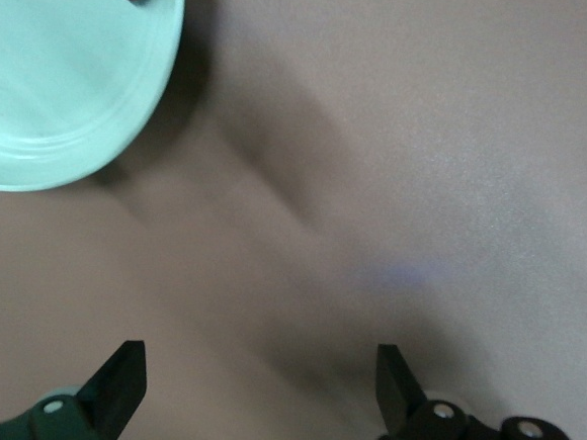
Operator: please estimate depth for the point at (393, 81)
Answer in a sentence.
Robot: Its depth is about 0.184 m.
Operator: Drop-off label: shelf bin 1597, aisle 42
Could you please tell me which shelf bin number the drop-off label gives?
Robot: Shelf bin 1597
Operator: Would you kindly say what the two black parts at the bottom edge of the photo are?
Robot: They are the fingers of the gripper.
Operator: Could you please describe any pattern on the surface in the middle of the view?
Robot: Plain, with soft blurry shadows
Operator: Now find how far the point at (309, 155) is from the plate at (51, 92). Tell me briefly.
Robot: Straight line: 0.133 m.
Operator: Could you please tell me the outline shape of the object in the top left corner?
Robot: Its visible edge is curved, like part of a circle.
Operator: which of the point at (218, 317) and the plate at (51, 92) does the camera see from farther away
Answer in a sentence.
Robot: The more distant is the point at (218, 317).
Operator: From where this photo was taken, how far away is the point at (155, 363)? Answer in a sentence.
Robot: The depth is 0.273 m.
